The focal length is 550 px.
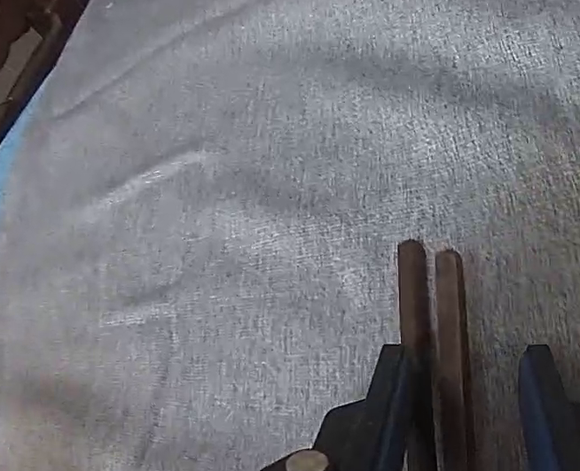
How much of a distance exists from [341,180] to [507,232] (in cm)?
6.1

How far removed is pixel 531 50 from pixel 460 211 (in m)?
0.060

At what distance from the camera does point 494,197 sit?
139mm

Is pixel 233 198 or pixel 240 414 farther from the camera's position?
pixel 233 198

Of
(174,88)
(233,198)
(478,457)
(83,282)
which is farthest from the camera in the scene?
(174,88)

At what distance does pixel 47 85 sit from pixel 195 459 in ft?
1.263

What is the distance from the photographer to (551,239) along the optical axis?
12.4 cm

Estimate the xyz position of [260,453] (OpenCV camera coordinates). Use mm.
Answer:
(-12, 63, 151)

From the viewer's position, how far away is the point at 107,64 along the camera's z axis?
0.369 metres

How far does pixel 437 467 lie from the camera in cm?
11.6

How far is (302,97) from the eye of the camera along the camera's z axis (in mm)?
209

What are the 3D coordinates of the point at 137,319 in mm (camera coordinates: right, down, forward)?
(-63, 33, 214)

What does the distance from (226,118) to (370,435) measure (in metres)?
0.173

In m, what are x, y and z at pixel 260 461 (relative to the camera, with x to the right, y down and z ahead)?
(-0.012, 0.065, 0.150)

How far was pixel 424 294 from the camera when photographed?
13.8 centimetres

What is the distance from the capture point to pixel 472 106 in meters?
0.157

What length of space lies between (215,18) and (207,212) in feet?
0.460

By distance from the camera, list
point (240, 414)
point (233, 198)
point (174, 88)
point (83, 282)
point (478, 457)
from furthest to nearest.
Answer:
point (174, 88)
point (83, 282)
point (233, 198)
point (240, 414)
point (478, 457)

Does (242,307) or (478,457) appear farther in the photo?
(242,307)

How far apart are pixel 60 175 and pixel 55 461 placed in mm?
181

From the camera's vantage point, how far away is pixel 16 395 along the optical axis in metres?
0.259

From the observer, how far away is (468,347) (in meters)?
0.126

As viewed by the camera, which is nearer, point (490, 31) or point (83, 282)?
point (490, 31)
